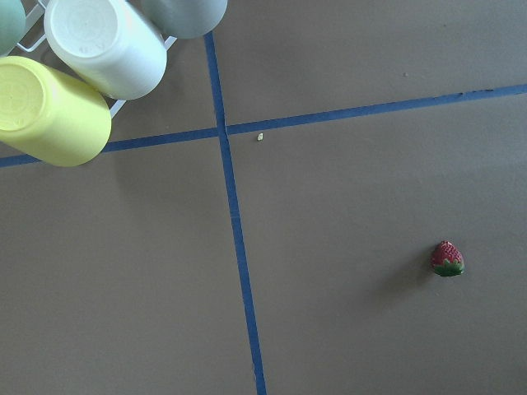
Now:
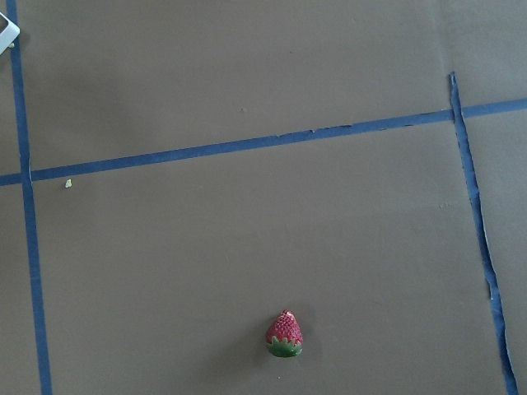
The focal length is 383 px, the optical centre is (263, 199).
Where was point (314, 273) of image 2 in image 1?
[465, 211]
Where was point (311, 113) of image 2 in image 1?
[462, 79]
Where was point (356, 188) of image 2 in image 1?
[498, 141]
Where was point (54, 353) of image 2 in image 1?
[254, 278]
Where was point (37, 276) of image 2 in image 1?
[236, 215]
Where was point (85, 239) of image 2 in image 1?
[276, 183]
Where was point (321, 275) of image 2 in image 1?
[470, 212]
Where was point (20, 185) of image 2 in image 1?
[217, 138]
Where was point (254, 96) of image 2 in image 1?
[415, 63]
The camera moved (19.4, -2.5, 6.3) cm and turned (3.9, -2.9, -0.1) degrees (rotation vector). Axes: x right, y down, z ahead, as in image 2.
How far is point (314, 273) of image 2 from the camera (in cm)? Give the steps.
Match in image 1: (465, 211)
Lens distortion: small
With the camera's turn undone = (465, 211) rotated by (-3.9, 2.9, 0.1) degrees = (491, 238)
Disparity in x = 491 − 314 = 177 px
Pixels from centre = 491 − 263 = 228 px
Depth = (focal length × move right − pixels from centre × move ahead) / disparity = (383 × 19.4 − 228 × 6.3) / 177 = (7430.2 − 1436.4) / 177 = 5993.8 / 177 = 33.9 cm
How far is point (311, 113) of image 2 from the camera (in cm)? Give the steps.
Match in image 1: (462, 79)
Lens distortion: small
With the camera's turn undone = (462, 79) rotated by (-3.9, 2.9, 0.1) degrees = (483, 105)
Disparity in x = 483 − 311 = 172 px
Pixels from centre = 483 − 263 = 220 px
Depth = (focal length × move right − pixels from centre × move ahead) / disparity = (383 × 19.4 − 220 × 6.3) / 172 = (7430.2 − 1386) / 172 = 6044.2 / 172 = 35.1 cm
